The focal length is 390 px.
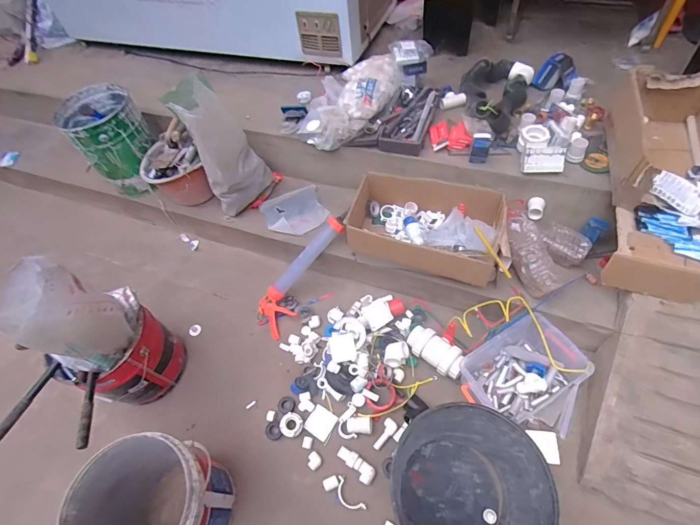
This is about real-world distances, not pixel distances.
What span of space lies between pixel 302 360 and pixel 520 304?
0.74 metres

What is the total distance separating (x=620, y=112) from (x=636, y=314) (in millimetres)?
586

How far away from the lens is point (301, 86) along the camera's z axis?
1.56m

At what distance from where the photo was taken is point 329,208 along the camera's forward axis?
1456 millimetres

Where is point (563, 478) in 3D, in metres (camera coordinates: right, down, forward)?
(0.591, 0.599, 1.074)

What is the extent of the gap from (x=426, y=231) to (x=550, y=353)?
0.53m

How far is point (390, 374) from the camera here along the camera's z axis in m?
1.24

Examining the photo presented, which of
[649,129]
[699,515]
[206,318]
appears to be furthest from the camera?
[206,318]

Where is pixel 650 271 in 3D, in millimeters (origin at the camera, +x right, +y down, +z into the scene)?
(795, 25, 1024)

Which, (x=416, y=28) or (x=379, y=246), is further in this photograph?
(x=416, y=28)

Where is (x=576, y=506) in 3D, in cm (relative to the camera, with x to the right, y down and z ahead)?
(60.5, 65.1, 103.3)

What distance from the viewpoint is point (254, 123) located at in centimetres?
164.1

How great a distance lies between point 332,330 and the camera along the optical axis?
1.35 meters

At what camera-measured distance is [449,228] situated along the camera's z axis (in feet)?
4.27

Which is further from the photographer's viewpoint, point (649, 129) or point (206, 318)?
point (206, 318)

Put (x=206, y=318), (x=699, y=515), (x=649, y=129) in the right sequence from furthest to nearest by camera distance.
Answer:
(x=206, y=318)
(x=649, y=129)
(x=699, y=515)

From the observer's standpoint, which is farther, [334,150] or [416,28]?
[416,28]

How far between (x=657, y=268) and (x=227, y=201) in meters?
1.36

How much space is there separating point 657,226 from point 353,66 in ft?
3.90

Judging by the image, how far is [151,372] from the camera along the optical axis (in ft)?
4.13

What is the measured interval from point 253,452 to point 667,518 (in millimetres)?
1161

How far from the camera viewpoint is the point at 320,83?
1543 millimetres

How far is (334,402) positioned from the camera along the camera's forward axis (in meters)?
1.25
